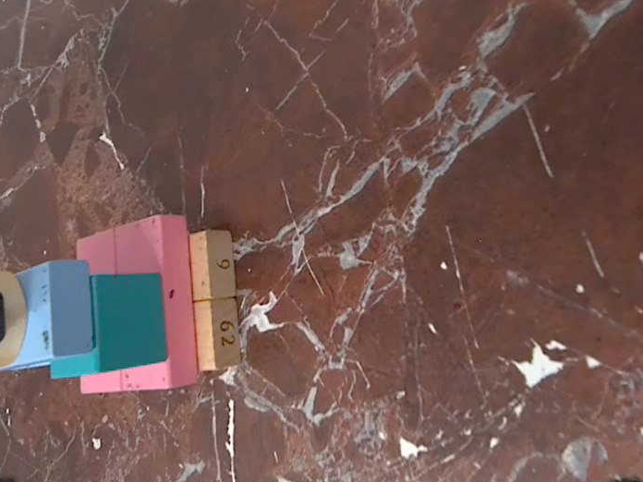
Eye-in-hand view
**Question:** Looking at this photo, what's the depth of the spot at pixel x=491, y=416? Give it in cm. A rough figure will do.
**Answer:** 19

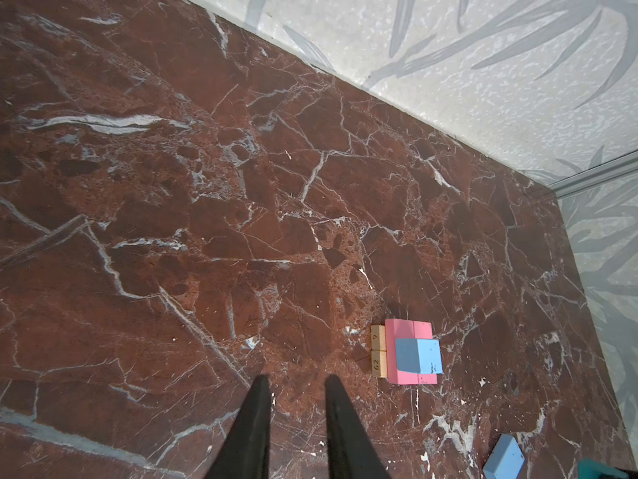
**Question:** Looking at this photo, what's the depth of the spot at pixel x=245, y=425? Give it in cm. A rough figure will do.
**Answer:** 7

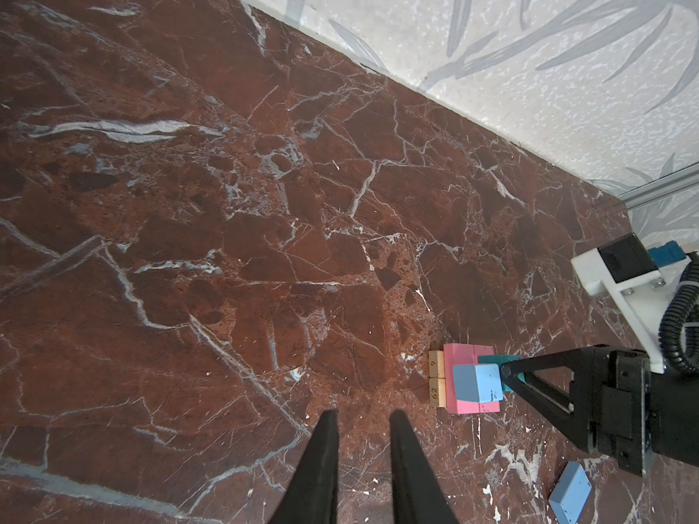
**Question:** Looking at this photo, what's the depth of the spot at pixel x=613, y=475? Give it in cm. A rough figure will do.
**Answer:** 38

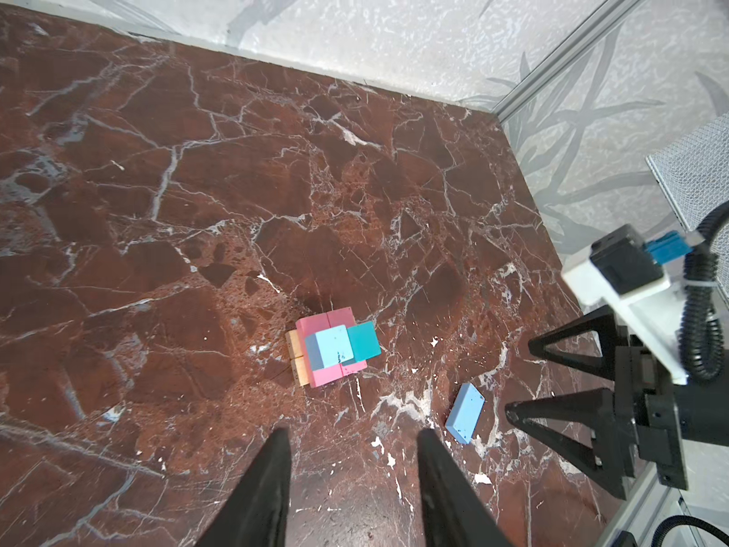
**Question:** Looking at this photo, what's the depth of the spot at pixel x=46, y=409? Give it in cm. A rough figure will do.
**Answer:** 21

